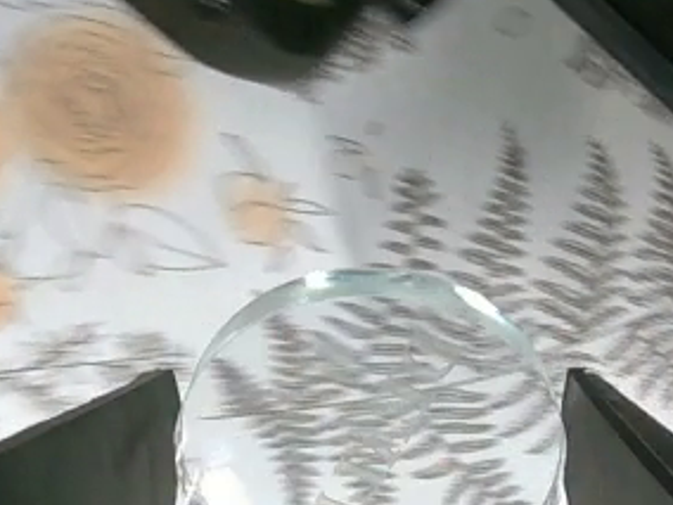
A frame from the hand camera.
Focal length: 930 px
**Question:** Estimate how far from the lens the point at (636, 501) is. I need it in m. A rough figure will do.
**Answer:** 0.11 m, roughly.

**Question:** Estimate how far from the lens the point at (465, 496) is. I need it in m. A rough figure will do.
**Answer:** 0.16 m, roughly.

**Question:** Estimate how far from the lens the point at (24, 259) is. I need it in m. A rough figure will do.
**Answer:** 0.22 m, roughly.

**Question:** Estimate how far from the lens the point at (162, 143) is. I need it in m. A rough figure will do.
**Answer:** 0.21 m, roughly.

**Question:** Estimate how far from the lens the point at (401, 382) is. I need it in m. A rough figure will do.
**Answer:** 0.16 m, roughly.

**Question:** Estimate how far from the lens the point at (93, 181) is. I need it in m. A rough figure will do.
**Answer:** 0.21 m, roughly.

